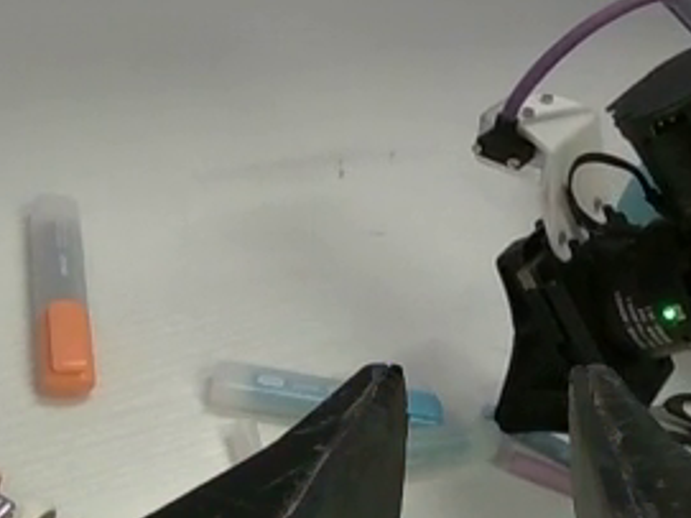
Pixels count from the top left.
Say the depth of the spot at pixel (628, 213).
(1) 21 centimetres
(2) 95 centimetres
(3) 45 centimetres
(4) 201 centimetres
(3)
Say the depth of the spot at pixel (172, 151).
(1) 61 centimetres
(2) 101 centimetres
(1)
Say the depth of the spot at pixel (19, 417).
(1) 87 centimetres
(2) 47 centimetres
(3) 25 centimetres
(2)
